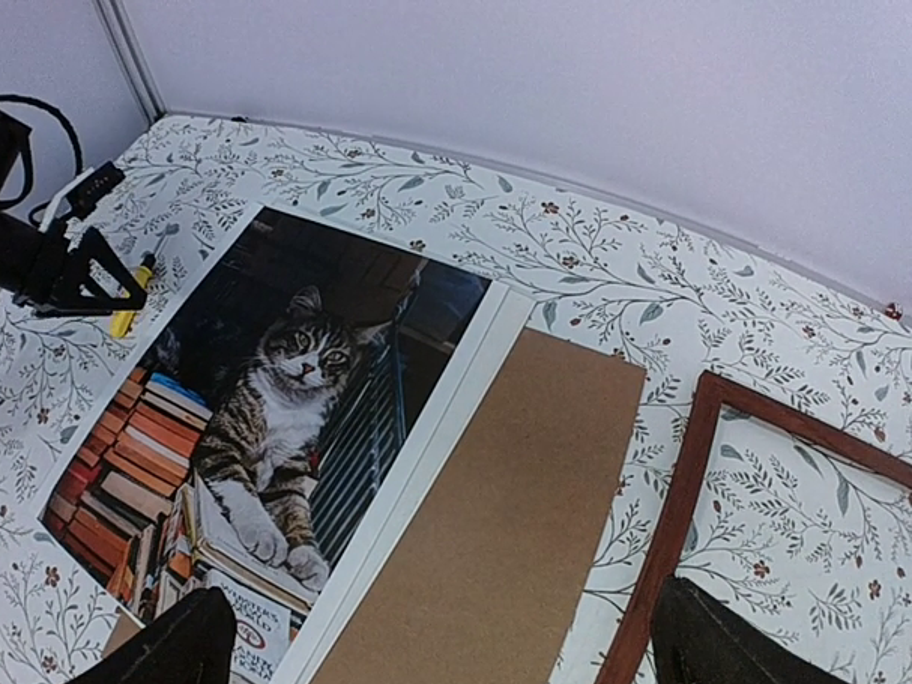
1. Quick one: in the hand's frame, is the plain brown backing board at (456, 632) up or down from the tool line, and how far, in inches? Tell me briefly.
The gripper should go 8.3 inches down.
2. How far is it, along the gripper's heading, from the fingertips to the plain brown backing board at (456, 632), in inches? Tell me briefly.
The plain brown backing board is 5.5 inches ahead.
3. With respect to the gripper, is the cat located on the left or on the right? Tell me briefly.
The answer is left.
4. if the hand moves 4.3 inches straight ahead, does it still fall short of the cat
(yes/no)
yes
